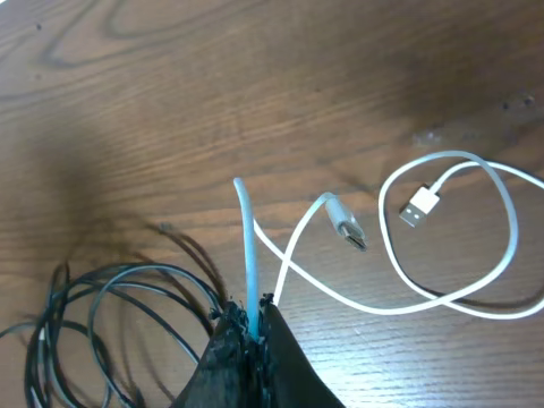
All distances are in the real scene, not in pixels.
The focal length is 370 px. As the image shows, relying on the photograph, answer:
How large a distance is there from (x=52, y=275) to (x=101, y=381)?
0.12 metres

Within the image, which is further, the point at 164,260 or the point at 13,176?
the point at 13,176

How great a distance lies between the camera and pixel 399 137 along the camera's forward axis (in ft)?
0.89

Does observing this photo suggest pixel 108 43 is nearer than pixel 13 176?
Yes

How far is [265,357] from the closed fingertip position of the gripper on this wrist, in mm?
26

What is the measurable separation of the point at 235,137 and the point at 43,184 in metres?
0.23

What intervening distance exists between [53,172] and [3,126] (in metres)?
0.10

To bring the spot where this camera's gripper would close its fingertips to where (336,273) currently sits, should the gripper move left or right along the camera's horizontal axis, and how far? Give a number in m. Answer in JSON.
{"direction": "right", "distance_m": 0.055}

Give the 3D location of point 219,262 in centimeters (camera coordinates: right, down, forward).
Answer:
(-4.5, 4.9, 30.7)

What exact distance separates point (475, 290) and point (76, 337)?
1.143 feet

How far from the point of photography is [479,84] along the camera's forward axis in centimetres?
25.8

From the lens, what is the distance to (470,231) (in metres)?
0.25

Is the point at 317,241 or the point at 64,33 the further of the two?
the point at 64,33

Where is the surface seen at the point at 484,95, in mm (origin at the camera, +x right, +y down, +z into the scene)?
(142, -73, 256)

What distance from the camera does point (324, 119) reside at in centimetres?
28.8

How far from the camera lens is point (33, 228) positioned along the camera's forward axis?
37.7 cm

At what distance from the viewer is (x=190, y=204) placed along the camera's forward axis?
32.0 cm

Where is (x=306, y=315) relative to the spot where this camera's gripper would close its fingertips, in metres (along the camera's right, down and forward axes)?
(0.034, 0.050, 0.187)

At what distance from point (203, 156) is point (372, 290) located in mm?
174

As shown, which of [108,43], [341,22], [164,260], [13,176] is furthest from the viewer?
[13,176]

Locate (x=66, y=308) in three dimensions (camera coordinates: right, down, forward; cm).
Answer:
(-20.8, 10.6, 35.5)

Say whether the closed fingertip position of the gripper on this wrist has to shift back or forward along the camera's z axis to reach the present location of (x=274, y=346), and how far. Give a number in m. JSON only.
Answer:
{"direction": "back", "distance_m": 0.022}

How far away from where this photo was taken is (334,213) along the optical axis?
277 mm

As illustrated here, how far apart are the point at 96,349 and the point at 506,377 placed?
33.0 cm

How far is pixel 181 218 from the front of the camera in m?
0.32

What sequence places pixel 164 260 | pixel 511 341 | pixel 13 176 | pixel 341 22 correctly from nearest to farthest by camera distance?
pixel 511 341 < pixel 341 22 < pixel 164 260 < pixel 13 176

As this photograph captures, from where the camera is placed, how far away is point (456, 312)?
0.25 m
